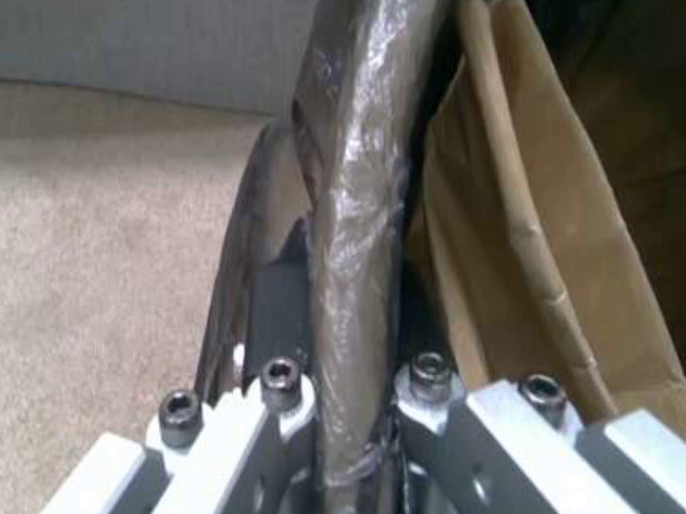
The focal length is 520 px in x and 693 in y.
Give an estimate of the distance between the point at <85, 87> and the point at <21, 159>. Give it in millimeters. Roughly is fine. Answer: 109 mm
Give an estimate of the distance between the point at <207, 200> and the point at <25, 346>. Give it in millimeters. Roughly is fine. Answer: 217 mm
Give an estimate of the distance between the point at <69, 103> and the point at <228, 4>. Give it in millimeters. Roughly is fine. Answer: 288 mm
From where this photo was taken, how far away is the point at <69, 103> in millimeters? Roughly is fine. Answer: 654 mm
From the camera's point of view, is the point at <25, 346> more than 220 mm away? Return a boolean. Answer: true
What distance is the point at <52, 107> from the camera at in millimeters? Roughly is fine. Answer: 646 mm
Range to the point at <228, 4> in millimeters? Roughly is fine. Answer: 516 mm
